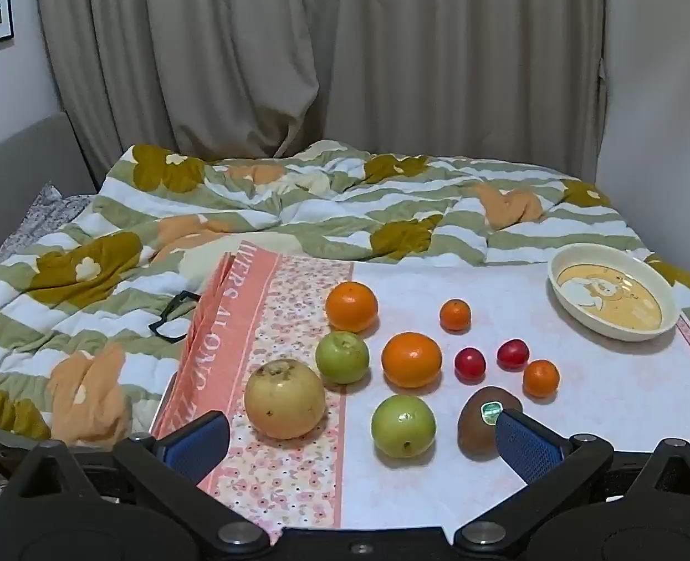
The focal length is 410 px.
(1) What distance is the surface at (292, 327) from the camera at?
Solution: 0.48 m.
(2) Depth to the surface at (297, 404), please.
Solution: 0.33 m.
(3) Depth check: which is nearer the camera, the surface at (594, 149) or the surface at (129, 162)?
Solution: The surface at (129, 162).
(4) Determine whether the surface at (366, 103) is positioned at a distance of less than 0.8 m from the camera.
Solution: No.
(5) Need depth of the surface at (466, 121) from the camera.
Solution: 1.48 m.
(6) Compute the depth of the surface at (465, 131) in camera coordinates.
Solution: 1.51 m.
